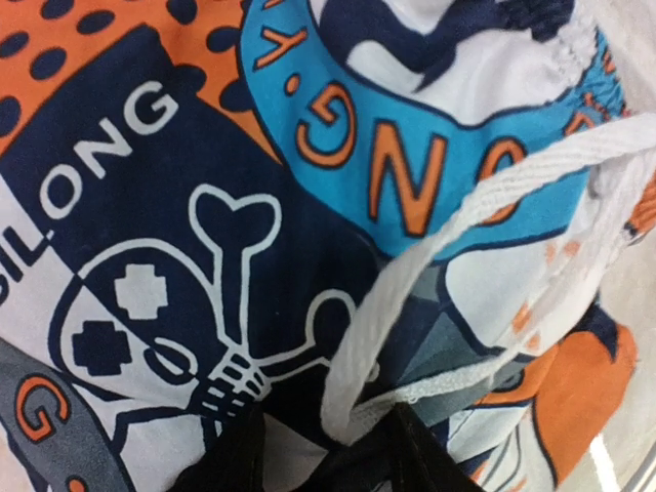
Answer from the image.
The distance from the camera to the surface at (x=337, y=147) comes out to 9.3 centimeters.
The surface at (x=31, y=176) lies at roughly 7.2 centimeters from the camera.
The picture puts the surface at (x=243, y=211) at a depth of 8.7 centimeters.
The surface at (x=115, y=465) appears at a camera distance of 6.8 centimeters.
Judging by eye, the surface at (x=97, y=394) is 7.1 centimeters from the camera.
